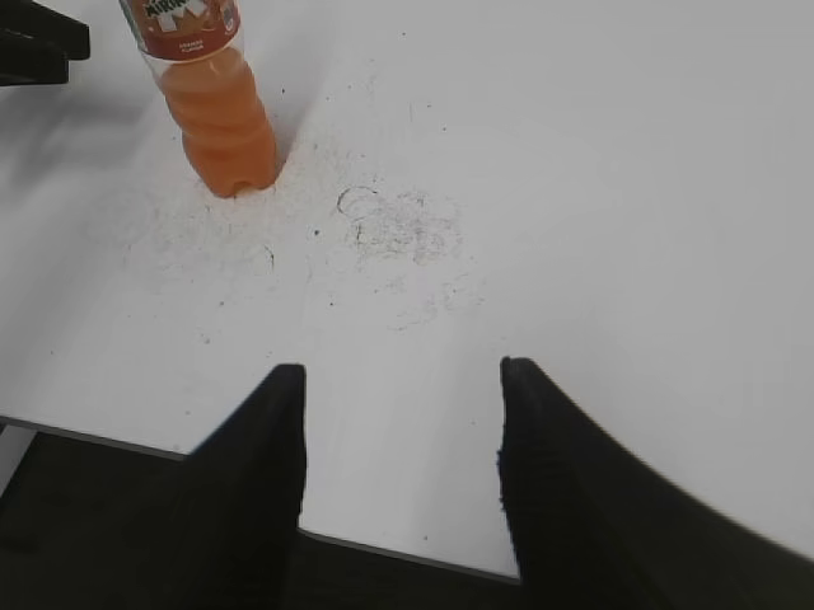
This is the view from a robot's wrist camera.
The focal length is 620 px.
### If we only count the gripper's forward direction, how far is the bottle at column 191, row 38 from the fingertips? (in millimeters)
about 240 mm

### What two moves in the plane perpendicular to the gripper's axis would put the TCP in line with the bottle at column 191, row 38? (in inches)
left: 4.0 in / up: 2.1 in

